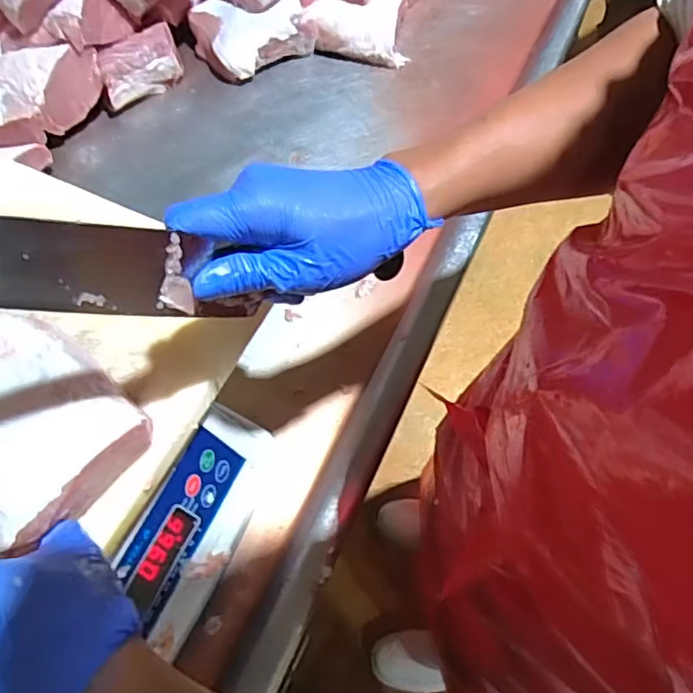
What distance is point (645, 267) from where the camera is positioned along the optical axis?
0.213 meters

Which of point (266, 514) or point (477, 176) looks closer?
point (477, 176)

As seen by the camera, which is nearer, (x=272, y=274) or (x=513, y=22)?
(x=272, y=274)

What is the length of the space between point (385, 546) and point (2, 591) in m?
1.132

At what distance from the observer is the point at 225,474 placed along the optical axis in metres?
0.501

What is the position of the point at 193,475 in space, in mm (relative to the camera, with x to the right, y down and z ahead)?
(-123, 103, 479)

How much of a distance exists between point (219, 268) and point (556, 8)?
0.816 metres

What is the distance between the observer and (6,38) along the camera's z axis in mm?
758

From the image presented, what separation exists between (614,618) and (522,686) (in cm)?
17.7

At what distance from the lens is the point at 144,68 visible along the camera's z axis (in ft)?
2.546

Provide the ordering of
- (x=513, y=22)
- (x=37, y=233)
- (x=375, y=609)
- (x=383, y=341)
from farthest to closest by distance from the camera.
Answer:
1. (x=375, y=609)
2. (x=513, y=22)
3. (x=383, y=341)
4. (x=37, y=233)

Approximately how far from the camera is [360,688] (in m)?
1.486

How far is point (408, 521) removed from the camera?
1.351m

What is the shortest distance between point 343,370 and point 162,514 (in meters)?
0.240

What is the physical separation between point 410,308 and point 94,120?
53.4 cm

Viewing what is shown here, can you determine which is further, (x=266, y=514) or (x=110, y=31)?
(x=110, y=31)

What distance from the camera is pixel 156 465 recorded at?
0.407 meters

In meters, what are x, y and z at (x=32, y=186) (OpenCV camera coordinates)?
(-0.284, -0.144, 0.515)

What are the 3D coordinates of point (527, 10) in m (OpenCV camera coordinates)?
(0.273, -0.509, 0.879)

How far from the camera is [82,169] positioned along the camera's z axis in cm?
77.2

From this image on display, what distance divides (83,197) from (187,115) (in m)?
0.358

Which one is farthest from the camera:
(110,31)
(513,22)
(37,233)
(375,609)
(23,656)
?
(375,609)

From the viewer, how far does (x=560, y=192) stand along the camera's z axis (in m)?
0.380
